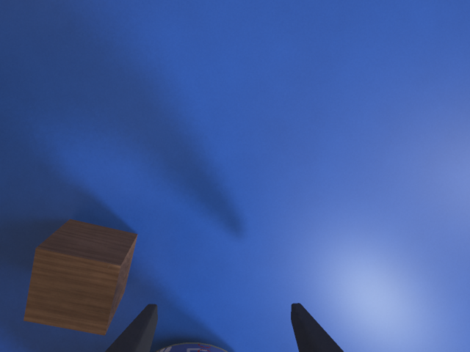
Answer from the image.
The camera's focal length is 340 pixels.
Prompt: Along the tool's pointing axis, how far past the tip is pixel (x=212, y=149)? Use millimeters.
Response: 28 millimeters

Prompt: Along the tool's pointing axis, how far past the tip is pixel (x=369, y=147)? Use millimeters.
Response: 31 millimeters

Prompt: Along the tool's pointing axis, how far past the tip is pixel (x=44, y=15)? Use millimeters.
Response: 24 millimeters

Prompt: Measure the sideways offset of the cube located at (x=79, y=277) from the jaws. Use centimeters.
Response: left 5.3 centimeters

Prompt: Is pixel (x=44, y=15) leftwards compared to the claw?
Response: yes

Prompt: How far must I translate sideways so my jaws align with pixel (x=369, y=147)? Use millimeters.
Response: right 66 millimeters

